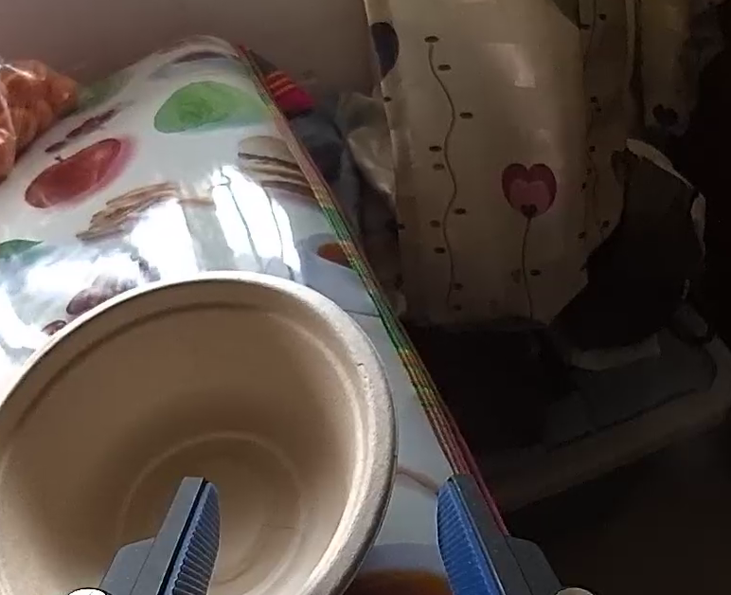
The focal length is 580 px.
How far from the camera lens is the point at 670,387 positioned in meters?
0.59

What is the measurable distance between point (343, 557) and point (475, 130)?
1.186 ft

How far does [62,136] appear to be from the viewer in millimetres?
453

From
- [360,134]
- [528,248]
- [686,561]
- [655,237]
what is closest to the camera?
[528,248]

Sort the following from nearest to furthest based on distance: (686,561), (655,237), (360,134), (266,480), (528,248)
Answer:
1. (266,480)
2. (528,248)
3. (655,237)
4. (360,134)
5. (686,561)

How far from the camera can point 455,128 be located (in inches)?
16.47

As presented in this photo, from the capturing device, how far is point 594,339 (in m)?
0.60

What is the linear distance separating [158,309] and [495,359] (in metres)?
0.42

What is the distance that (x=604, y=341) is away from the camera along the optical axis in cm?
59.8

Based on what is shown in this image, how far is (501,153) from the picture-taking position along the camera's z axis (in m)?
0.41

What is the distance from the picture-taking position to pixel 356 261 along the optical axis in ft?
0.91

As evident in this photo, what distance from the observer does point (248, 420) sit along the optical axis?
187 mm

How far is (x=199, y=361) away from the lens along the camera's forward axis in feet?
0.61

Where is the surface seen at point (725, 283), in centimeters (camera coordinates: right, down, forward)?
(53.5, -2.9, 74.6)

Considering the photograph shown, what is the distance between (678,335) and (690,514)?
32.7 centimetres

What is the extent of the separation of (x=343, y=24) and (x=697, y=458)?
2.734 feet

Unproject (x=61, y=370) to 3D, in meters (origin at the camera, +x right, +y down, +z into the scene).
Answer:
(-0.101, 0.023, 0.174)

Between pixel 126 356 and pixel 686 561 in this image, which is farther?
pixel 686 561

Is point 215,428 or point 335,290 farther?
point 335,290

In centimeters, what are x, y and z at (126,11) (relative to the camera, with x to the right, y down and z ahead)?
(-25.5, -32.0, 54.9)

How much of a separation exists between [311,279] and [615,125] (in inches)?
13.31

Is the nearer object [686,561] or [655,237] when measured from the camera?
[655,237]

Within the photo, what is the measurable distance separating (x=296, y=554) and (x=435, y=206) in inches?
13.06
